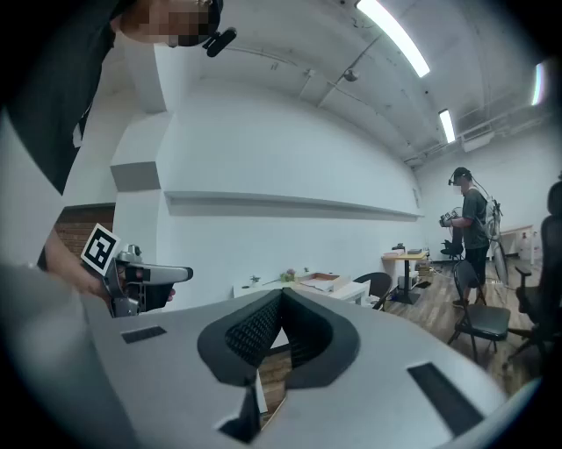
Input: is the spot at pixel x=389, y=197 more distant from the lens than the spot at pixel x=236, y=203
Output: yes
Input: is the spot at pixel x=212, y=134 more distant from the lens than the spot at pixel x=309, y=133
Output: no
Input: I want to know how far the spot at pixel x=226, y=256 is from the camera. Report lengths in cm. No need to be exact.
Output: 101 centimeters
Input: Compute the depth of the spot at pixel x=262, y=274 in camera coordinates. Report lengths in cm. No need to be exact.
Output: 109 centimeters
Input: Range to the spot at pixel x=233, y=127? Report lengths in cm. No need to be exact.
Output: 106 centimeters
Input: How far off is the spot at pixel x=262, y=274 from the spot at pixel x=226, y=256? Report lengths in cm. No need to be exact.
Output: 33 centimeters
